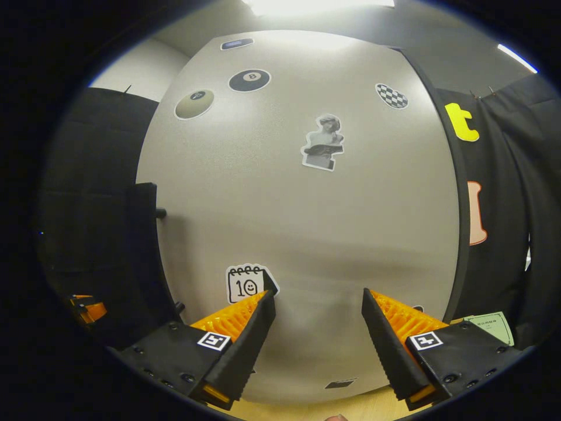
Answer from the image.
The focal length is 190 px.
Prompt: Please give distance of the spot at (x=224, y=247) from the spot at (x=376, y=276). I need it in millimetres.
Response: 132

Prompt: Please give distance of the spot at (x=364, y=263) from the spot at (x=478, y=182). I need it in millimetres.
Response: 818

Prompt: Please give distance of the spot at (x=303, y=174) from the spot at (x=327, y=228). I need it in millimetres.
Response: 52

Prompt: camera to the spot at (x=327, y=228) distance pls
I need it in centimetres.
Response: 14

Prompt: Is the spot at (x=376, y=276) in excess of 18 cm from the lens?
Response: No.

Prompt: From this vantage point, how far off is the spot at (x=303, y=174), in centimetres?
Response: 14

